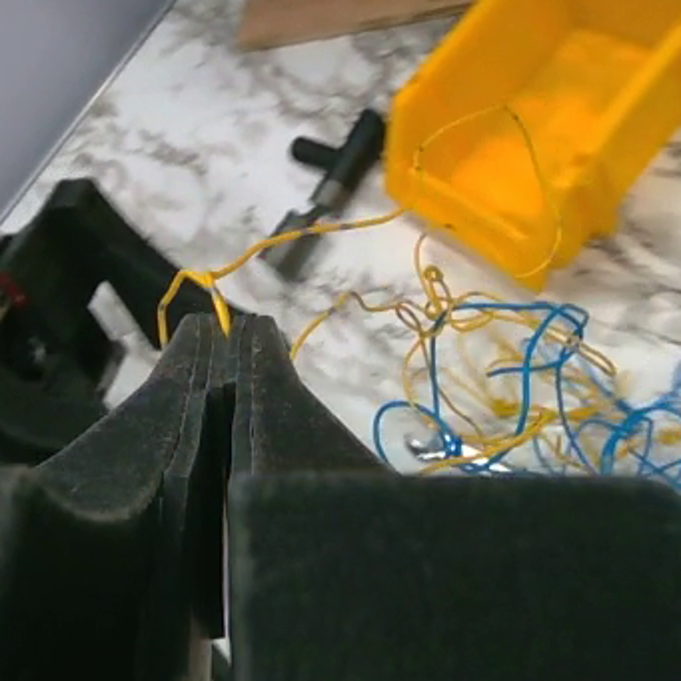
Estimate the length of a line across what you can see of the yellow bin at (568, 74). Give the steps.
Physical size ≈ 13.0 cm
Opposite edges: (471, 6), (652, 157)
Size in the image = sqrt((652 - 471)^2 + (157 - 6)^2) = 236 px
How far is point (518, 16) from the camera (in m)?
0.466
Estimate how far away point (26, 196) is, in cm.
73.4
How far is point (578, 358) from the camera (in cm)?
40.8
